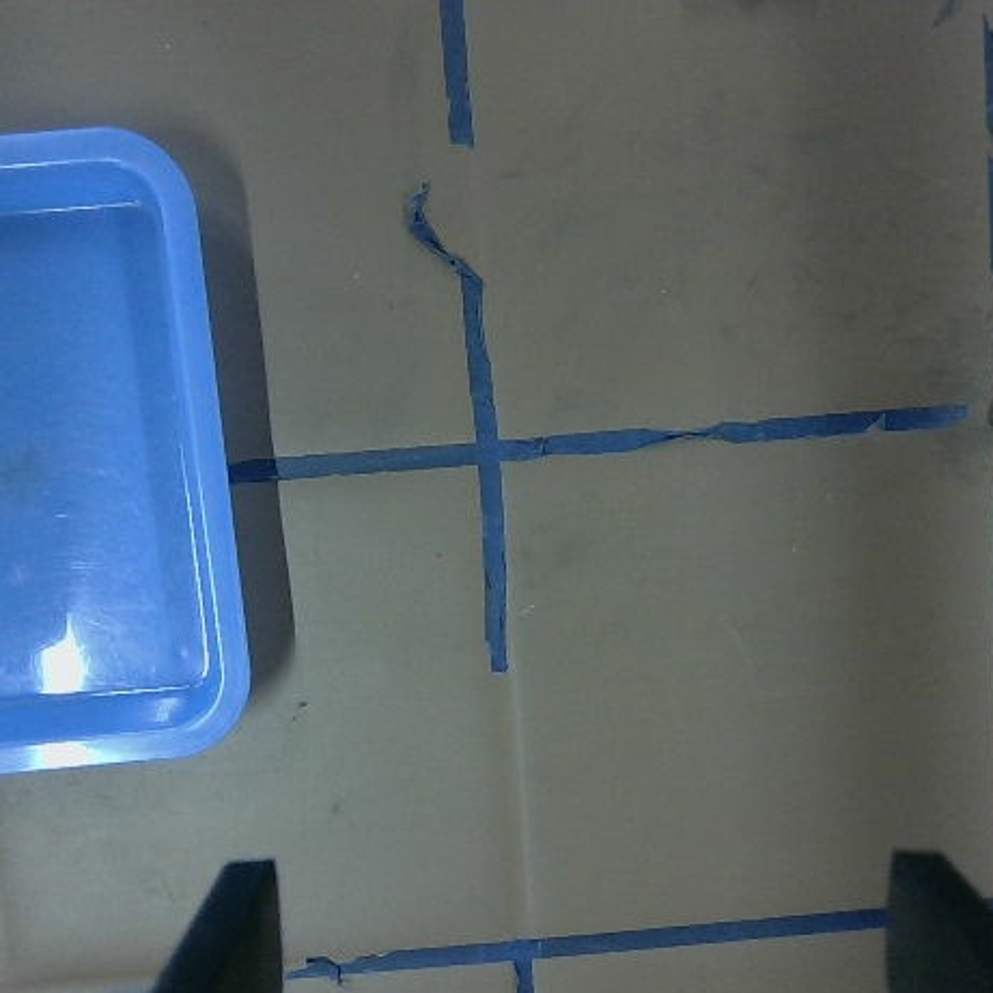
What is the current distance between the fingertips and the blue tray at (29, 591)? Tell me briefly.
Right now, the blue tray at (29, 591) is 36.5cm from the gripper tips.
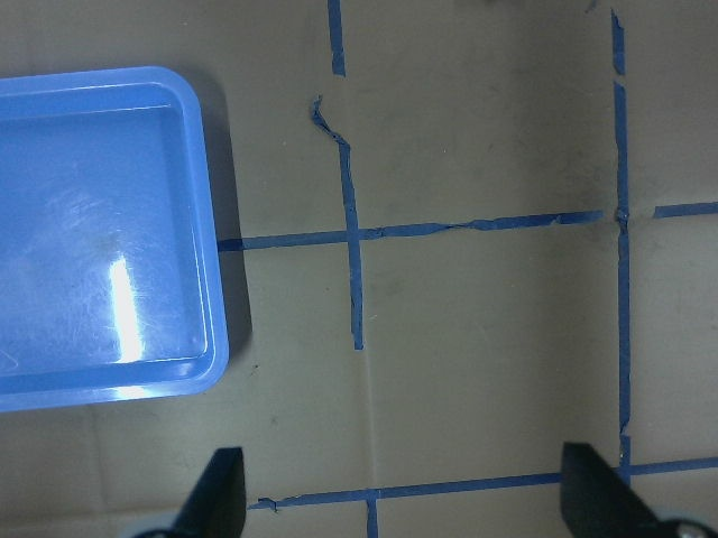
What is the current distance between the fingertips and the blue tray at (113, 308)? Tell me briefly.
Right now, the blue tray at (113, 308) is 36.5cm from the gripper tips.
